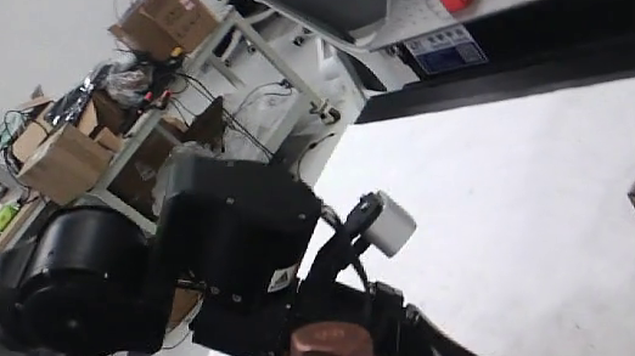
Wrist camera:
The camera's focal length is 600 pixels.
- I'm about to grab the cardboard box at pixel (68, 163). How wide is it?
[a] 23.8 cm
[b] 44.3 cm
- a
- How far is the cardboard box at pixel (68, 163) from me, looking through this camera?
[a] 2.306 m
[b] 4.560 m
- a
